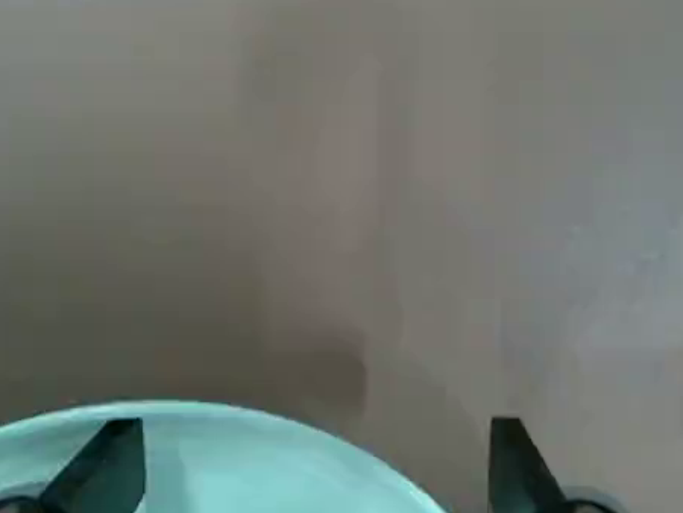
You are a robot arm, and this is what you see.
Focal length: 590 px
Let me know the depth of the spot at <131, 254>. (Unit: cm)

I'd estimate 15.3 centimeters.

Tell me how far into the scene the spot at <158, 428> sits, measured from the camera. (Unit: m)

About 0.143 meters.

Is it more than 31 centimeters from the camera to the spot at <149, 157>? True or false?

False.

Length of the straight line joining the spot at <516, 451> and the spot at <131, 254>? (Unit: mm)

My estimate is 104 millimeters.

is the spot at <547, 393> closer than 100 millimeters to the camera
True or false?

False.

